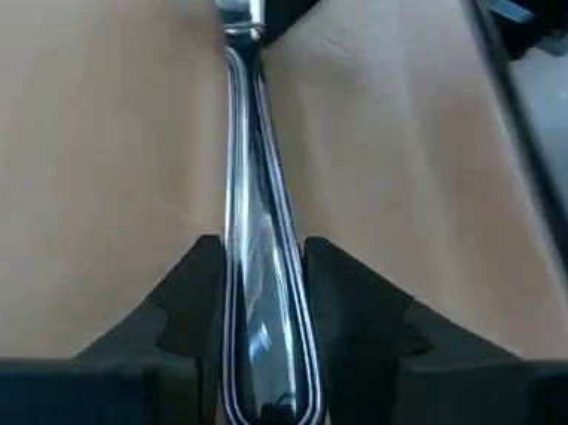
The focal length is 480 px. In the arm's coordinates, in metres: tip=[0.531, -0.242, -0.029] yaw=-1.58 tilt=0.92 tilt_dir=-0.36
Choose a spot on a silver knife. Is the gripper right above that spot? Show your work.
Silver knife: pixel (244, 173)
Going straight down, the gripper lands at: (260, 259)
Error right in the picture ≈ -0.006 m
Error up in the picture ≈ 0.018 m
Picture right, in the arm's axes = (cos(yaw), sin(yaw)) = (cos(-1.58), sin(-1.58)) = (-0.009, -1.000)
Picture up, in the arm's axes = (-sin(yaw), cos(yaw)) = (1.000, -0.009)
Move = error right × picture right + error up × picture up = -0.006 × (-0.009, -1.000) + 0.018 × (1.000, -0.009) = (0.018, 0.006) m
Goal = tip + move = (0.531, -0.242) + (0.018, 0.006) = (0.549, -0.236) m
Length of the move = √(0.018² + 0.006²) = 0.019 m
Lined up (within 0.02 m)? 0.019 < 0.02, so yes
